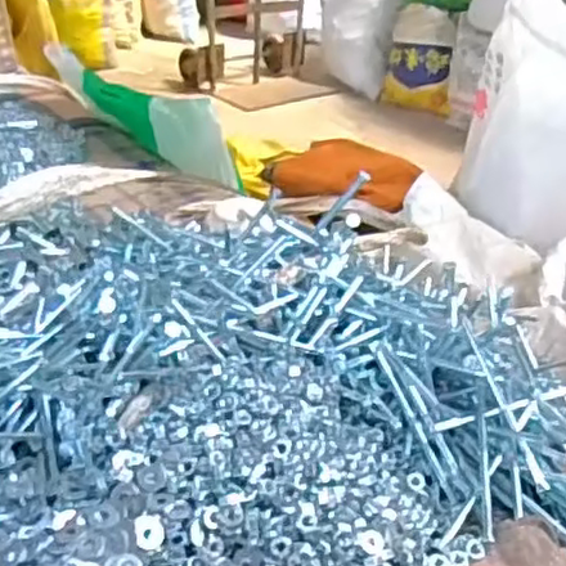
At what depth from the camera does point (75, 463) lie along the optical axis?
572 mm

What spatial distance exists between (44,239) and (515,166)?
0.771 metres

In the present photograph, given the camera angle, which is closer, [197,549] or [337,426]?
[197,549]

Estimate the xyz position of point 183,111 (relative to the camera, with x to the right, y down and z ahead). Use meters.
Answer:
(-0.136, -0.236, 1.155)

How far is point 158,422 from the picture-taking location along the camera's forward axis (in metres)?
0.598

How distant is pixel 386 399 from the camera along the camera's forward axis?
0.647 meters

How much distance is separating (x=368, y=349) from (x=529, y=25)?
82.3 centimetres

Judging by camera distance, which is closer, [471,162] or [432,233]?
[432,233]

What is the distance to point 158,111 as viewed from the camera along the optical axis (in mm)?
1166

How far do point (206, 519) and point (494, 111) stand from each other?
42.53 inches

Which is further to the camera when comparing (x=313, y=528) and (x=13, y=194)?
(x=13, y=194)

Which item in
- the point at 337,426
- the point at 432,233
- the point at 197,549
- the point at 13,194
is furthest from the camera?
the point at 432,233

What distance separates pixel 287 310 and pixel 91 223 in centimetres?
44.4

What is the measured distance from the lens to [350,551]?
534 mm

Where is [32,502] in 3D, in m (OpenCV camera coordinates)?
(-0.167, 0.147, 0.558)

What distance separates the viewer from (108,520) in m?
0.531

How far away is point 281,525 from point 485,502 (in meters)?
0.159

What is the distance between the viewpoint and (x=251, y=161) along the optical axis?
2.008m

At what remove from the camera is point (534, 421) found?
0.631 meters

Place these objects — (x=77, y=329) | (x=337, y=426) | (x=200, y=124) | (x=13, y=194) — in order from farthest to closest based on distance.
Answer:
(x=200, y=124) → (x=13, y=194) → (x=77, y=329) → (x=337, y=426)

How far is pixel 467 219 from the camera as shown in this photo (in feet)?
4.295

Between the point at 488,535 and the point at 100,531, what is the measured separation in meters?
0.266

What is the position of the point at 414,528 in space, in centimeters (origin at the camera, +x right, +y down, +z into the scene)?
(9.2, 17.1, 56.7)
